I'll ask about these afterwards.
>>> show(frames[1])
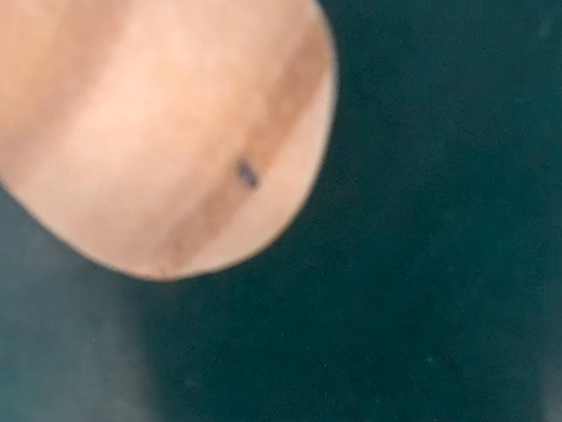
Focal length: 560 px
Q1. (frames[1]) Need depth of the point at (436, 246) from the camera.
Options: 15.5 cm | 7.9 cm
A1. 7.9 cm

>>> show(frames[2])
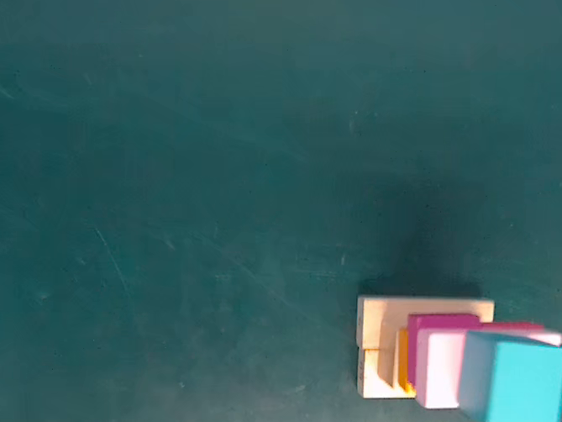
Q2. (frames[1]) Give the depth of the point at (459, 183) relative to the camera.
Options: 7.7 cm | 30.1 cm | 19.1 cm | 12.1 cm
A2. 7.7 cm

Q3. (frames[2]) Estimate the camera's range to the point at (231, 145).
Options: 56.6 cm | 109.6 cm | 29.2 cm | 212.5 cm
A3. 29.2 cm

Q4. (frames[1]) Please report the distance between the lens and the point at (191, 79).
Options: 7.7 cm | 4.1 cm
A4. 7.7 cm

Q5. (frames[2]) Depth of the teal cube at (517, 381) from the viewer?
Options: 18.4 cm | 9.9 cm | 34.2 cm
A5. 18.4 cm

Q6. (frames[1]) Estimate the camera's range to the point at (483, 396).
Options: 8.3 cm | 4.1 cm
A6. 8.3 cm

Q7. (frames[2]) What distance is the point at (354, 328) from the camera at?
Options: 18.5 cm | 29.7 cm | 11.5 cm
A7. 29.7 cm

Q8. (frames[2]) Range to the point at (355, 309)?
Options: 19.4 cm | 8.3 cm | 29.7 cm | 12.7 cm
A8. 29.7 cm

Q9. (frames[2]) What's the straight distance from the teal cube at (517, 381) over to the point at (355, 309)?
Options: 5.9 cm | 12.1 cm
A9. 12.1 cm

